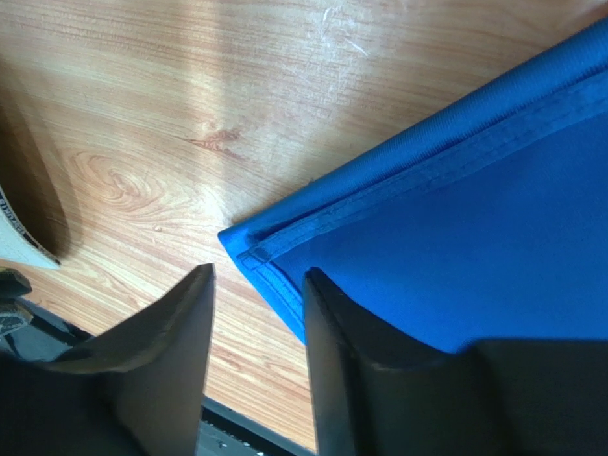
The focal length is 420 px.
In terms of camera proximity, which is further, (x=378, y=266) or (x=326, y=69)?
(x=378, y=266)

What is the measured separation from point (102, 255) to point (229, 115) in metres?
0.140

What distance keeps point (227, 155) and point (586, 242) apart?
113 mm

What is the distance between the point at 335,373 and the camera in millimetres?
81

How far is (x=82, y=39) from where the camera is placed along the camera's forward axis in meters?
0.147

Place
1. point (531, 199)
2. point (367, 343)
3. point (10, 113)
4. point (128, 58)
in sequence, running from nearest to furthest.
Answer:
point (367, 343)
point (531, 199)
point (128, 58)
point (10, 113)

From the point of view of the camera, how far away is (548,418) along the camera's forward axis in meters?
0.033

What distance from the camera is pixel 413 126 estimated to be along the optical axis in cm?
12.0

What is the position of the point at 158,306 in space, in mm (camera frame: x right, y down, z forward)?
(-36, 19, 100)

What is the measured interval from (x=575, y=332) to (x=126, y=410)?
135mm

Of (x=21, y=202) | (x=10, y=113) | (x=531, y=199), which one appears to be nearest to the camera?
(x=531, y=199)

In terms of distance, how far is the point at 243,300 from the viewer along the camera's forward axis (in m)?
0.203

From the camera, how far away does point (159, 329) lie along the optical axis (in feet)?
0.282

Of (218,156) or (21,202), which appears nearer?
(218,156)

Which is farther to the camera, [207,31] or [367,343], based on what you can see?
[207,31]

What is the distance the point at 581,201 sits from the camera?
0.369ft

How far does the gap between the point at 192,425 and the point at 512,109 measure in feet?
0.363

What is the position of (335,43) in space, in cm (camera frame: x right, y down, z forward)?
(0.8, -5.1, 11.6)

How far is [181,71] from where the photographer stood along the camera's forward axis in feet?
0.458

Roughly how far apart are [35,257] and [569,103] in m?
0.243

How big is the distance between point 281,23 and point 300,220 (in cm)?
6.4

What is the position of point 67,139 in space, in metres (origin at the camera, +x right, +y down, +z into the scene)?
(-0.111, -0.042, 0.185)

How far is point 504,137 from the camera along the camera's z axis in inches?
4.29
